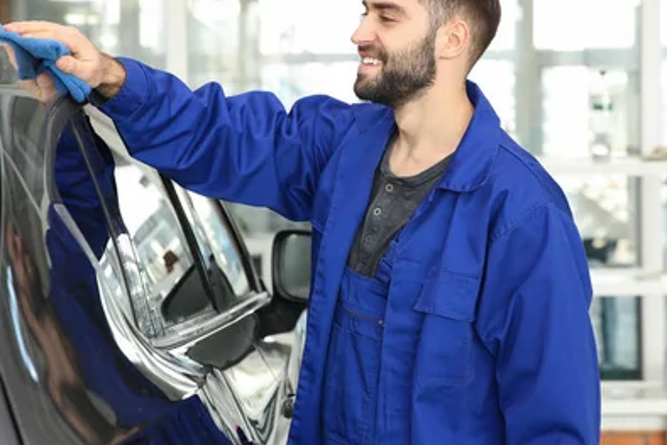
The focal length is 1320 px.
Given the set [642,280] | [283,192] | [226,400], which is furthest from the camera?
[642,280]

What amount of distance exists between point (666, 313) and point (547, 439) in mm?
3528

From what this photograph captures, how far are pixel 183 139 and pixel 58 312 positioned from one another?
108 cm

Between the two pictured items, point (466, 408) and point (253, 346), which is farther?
point (253, 346)

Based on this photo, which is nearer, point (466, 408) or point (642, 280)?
point (466, 408)

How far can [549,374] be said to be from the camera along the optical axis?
6.63ft

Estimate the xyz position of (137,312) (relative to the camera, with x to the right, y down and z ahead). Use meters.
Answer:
(-0.27, 0.12, 1.85)

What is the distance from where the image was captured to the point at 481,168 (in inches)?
84.0

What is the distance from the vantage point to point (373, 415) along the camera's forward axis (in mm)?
2140

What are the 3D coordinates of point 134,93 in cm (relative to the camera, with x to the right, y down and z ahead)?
(-34, -22, 229)

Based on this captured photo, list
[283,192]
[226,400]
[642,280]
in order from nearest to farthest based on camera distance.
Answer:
[226,400], [283,192], [642,280]

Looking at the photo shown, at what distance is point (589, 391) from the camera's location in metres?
2.07

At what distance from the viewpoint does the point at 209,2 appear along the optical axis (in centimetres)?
544

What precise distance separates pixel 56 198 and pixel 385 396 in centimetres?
79

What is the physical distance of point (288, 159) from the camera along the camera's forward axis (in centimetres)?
250

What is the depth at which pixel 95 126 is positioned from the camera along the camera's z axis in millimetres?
2288

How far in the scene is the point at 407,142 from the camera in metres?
2.36

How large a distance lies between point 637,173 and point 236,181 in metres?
2.85

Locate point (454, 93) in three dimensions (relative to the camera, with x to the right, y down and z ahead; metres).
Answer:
(0.22, -0.23, 2.36)

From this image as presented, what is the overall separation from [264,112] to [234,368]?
51 centimetres

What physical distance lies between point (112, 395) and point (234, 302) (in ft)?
4.68

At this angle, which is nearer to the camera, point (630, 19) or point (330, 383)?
point (330, 383)

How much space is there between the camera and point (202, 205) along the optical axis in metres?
3.19
